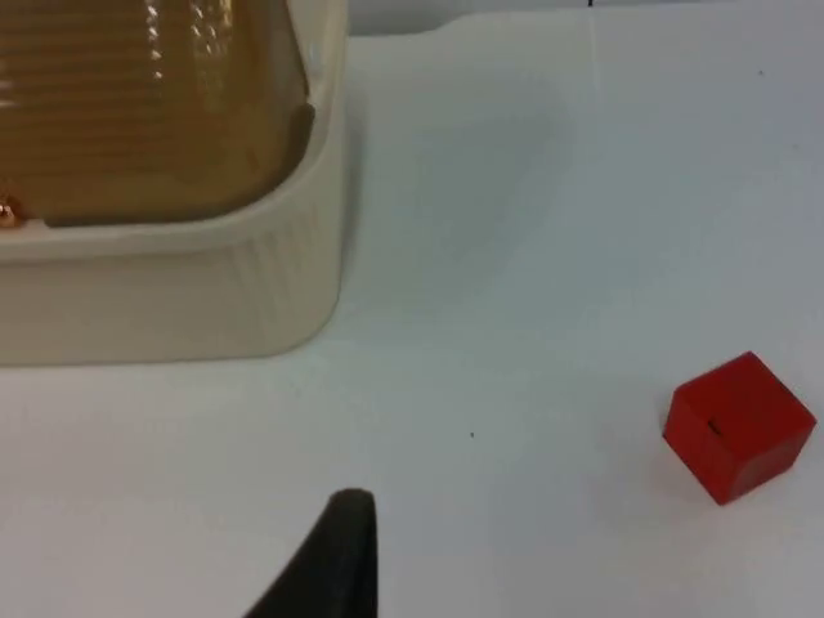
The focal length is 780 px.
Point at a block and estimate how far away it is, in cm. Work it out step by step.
Pixel: (739, 428)
Endpoints: (687, 466), (784, 385)
Apparent size = √((784 - 687)² + (466 - 385)²) = 126 px
True size ≈ 6.5 cm
Distance = focal length × true size / apparent size = 780 × 6.5 / 126 = 40.2 cm
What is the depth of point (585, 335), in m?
0.496
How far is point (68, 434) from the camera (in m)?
0.484
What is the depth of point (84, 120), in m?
0.375
